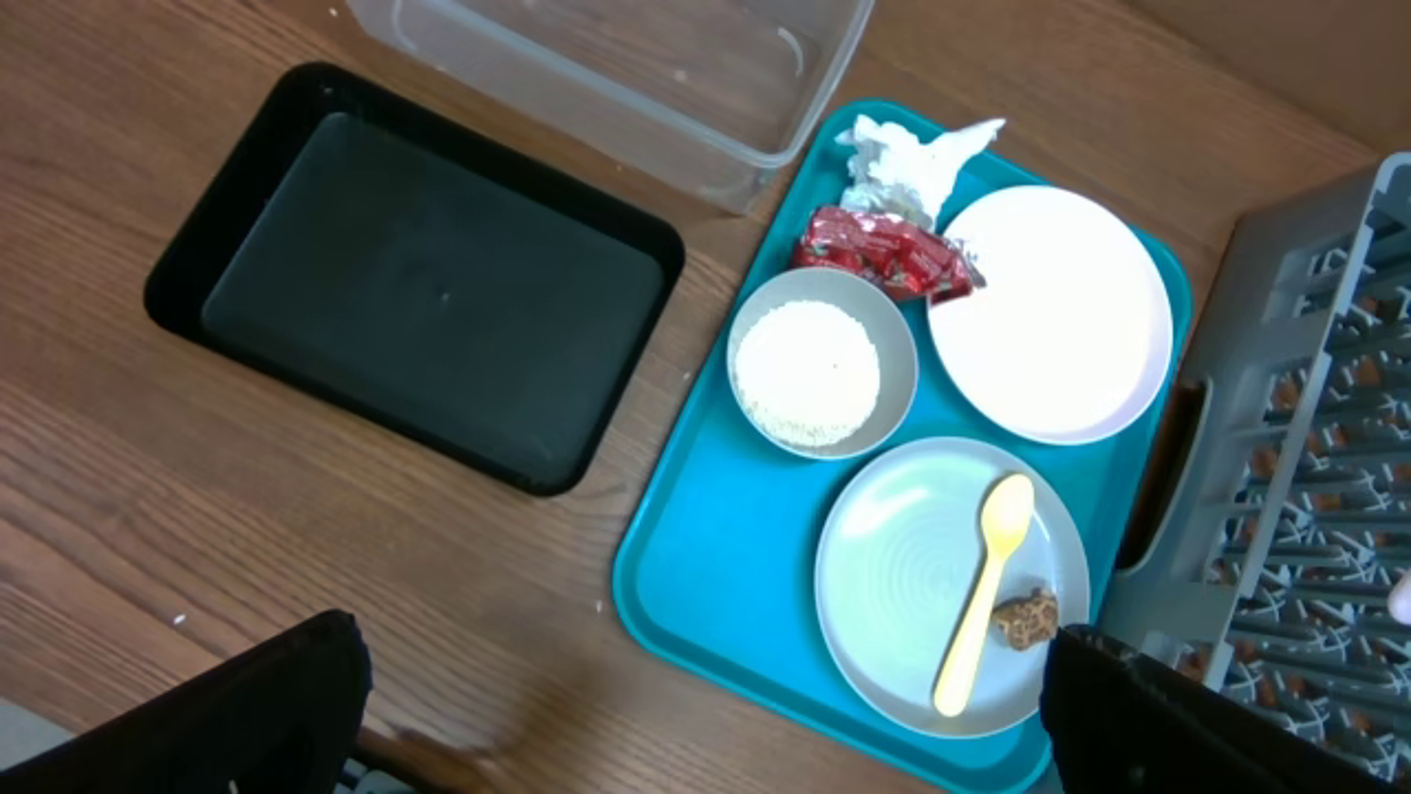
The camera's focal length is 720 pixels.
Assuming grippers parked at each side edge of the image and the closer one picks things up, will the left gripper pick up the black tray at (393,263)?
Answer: yes
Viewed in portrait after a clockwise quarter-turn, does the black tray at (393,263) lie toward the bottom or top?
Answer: top
